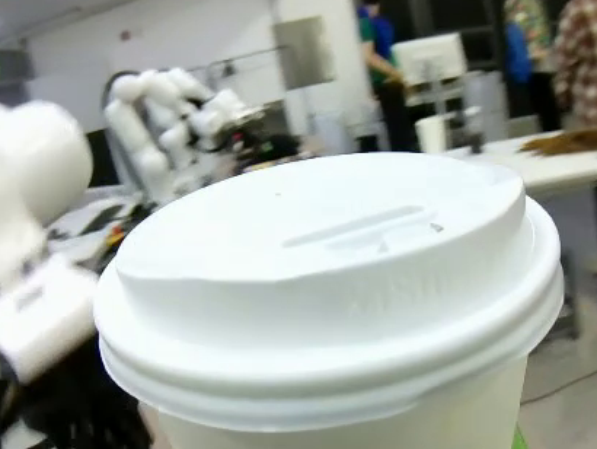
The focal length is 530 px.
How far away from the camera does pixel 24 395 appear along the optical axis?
279 millimetres

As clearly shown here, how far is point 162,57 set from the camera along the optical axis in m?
5.943

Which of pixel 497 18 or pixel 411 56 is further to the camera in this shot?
pixel 497 18

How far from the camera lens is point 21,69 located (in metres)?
5.547

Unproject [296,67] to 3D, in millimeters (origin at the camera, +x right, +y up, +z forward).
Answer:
(-36, 1828, 6011)

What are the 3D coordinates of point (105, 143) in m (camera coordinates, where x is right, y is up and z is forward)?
(-1.110, 0.481, 2.909)

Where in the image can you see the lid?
[329,283]

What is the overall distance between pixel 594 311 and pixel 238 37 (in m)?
4.973

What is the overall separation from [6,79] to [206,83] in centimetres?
234.3

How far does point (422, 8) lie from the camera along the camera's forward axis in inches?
234.68

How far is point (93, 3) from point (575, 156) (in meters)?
5.685

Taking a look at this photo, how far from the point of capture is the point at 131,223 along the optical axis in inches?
98.02

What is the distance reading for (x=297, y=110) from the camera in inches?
241.81

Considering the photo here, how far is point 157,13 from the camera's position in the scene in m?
5.819

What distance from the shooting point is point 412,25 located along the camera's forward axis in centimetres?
601.4

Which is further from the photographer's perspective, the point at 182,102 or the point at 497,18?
the point at 497,18

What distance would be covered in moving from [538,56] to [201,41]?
3764 millimetres

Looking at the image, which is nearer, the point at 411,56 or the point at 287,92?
the point at 411,56
